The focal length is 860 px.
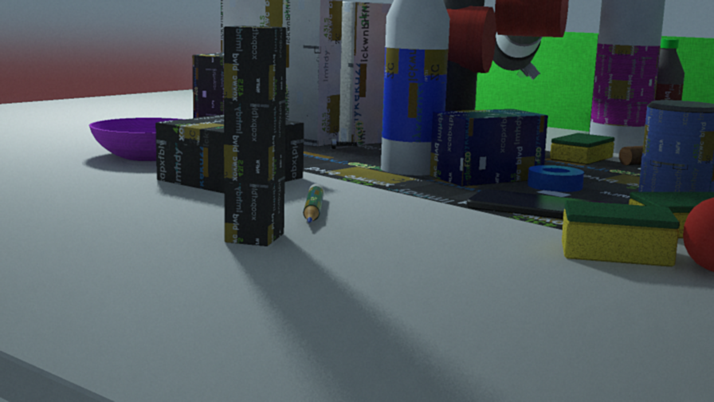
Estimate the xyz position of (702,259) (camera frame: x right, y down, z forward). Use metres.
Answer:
(0.268, 0.045, 0.669)

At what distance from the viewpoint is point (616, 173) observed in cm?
109.6

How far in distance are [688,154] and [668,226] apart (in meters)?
0.20

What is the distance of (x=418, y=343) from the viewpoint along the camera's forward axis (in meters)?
0.52

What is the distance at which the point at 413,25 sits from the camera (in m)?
1.00

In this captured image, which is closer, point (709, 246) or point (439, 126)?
point (709, 246)

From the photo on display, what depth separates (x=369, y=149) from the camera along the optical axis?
1.22 m

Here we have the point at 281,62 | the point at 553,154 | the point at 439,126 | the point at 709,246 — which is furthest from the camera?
the point at 553,154

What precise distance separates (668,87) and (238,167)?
0.83 meters

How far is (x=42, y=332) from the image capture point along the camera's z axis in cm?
51.9

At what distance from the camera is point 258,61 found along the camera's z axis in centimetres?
68.5

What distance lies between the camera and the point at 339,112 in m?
1.27

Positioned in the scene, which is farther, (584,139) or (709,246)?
(584,139)

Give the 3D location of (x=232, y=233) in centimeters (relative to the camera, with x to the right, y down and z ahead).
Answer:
(-10.4, 2.7, 72.1)

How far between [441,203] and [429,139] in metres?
0.16

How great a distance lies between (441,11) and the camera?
1.01 meters

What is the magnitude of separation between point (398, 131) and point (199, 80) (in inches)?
11.48

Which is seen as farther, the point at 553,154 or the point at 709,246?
the point at 553,154

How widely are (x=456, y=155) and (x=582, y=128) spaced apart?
655mm

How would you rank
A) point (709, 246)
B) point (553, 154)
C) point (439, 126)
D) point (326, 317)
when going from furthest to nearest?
point (553, 154)
point (439, 126)
point (709, 246)
point (326, 317)

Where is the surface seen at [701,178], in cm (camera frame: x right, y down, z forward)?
(34.3, -2.3, 85.9)

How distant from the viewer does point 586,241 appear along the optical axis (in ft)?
2.30

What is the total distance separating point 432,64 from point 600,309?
0.49m
